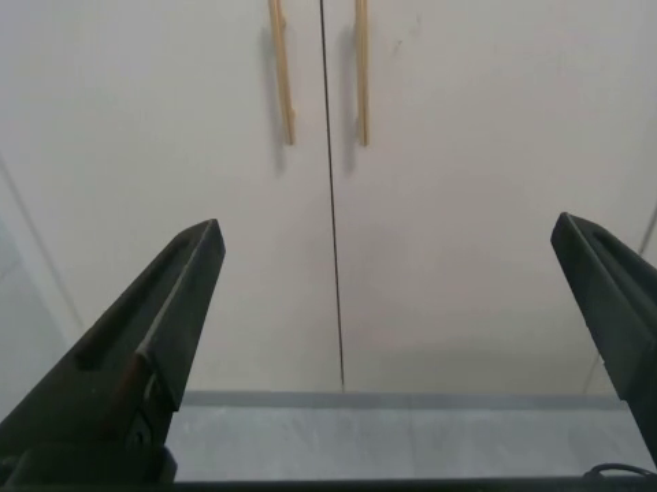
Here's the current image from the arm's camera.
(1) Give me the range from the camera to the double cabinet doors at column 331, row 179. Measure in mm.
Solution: 533 mm.
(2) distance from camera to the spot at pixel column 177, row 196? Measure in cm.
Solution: 55.3 cm.
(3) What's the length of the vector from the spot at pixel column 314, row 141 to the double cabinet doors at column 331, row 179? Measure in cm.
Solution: 5.2 cm.
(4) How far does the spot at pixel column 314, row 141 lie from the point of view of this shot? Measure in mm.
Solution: 504 mm.
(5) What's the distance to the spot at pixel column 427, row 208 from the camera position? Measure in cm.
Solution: 54.0 cm.
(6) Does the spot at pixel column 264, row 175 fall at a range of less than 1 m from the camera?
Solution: Yes.
